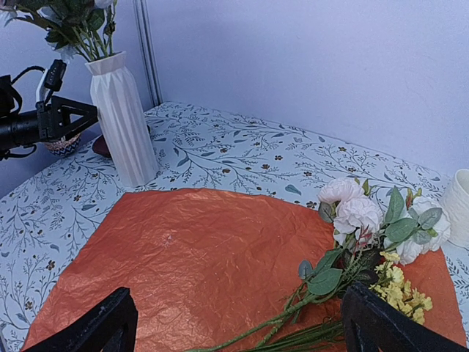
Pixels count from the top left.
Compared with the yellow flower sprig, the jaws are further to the left in the image.
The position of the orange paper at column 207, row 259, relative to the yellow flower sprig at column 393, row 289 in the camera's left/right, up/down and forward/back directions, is 19.0 cm to the left, 1.1 cm up and 9.2 cm forward.
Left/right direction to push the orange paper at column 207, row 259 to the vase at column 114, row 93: left.
